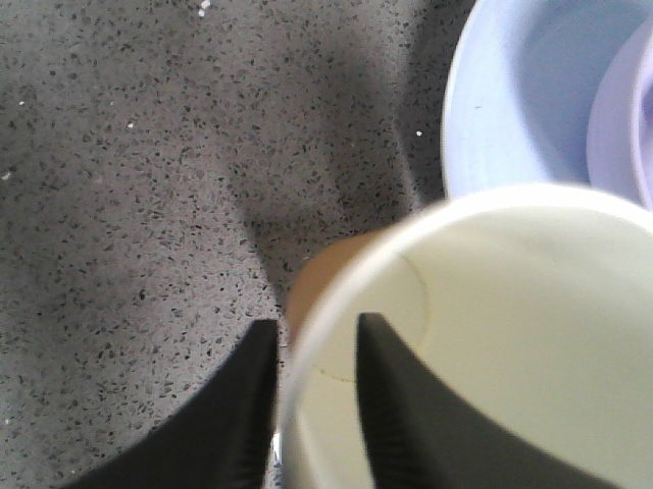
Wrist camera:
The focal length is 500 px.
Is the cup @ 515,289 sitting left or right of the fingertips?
Right
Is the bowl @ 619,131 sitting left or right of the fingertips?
Right
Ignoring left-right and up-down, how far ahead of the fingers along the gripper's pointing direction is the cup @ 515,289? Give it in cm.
2.2 cm
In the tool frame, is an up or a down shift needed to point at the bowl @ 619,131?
Up
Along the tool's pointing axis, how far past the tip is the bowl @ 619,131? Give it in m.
0.070 m
